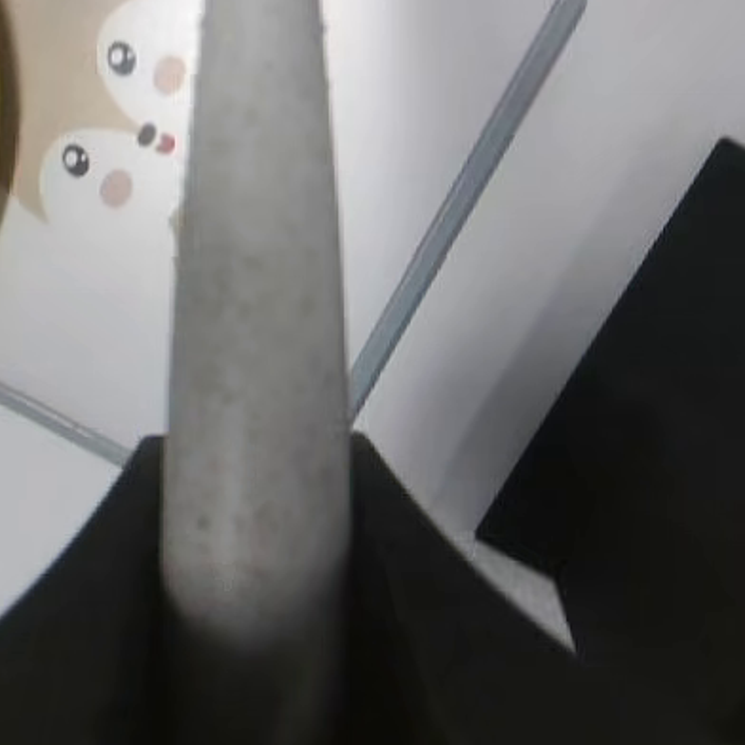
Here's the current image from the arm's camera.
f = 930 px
The board at <489, 120>: how do the jaws need to move on all three axes to get there?
Answer: Right by 78 millimeters; up by 6 millimeters; forward by 194 millimeters
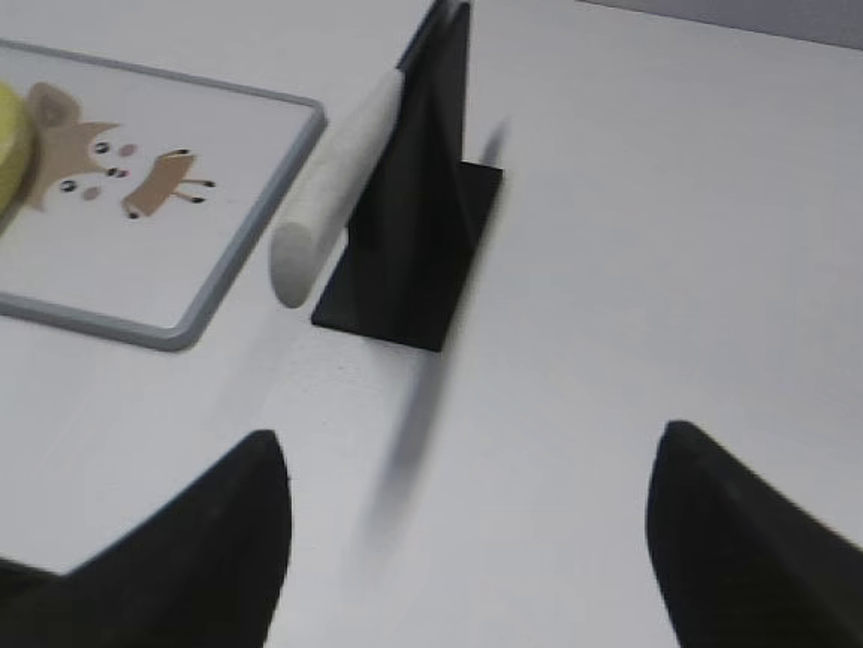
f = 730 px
The knife: how do the jaws need to move on all three axes to get there?
Answer: Left by 51 millimeters; up by 9 millimeters; forward by 183 millimeters
